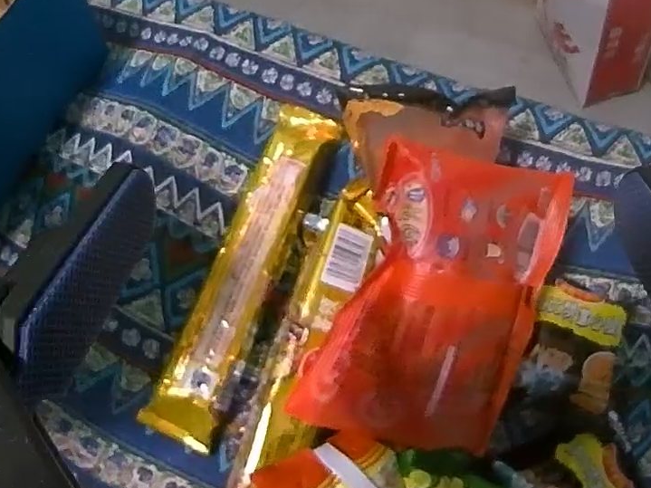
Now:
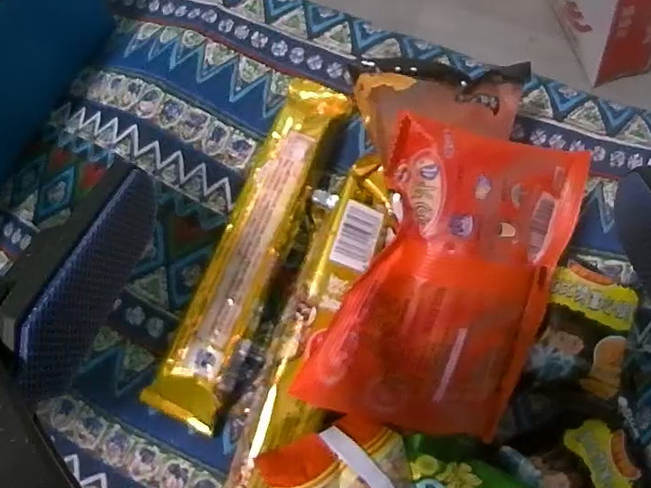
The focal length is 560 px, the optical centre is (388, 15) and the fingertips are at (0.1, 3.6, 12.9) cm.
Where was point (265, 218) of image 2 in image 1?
[258, 241]
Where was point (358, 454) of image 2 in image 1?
[351, 469]
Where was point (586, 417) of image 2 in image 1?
[578, 431]
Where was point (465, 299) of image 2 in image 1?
[454, 317]
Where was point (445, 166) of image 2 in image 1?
[432, 189]
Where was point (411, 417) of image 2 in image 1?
[404, 432]
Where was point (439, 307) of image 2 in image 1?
[429, 325]
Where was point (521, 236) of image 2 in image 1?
[507, 256]
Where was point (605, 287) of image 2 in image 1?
[593, 304]
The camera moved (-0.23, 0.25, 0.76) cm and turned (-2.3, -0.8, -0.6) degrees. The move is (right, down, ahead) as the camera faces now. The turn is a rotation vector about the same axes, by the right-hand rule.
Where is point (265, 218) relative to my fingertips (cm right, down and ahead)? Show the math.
Match in image 1: (258, 241)
Lens distortion: too large to triangulate
Estimated depth ~ 29.2 cm
Right of the camera ~ -6.8 cm
Down from the camera ~ 11.3 cm
Offset = (right, down, depth) - fingertips = (-6.8, 11.3, 29.2) - (0.1, 3.6, 12.9) = (-6.9, 7.7, 16.3) cm
Is that point where the fingertips would close? no
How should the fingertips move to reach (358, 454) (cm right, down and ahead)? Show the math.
Match in image 1: (351, 469)
Lens distortion: too large to triangulate
Estimated depth ~ 18.0 cm
Right of the camera ~ -1.2 cm
Down from the camera ~ 18.3 cm
Offset = (right, down, depth) - fingertips = (-1.2, 18.3, 18.0) - (0.1, 3.6, 12.9) = (-1.3, 14.7, 5.1) cm
Is that point where the fingertips would close? no
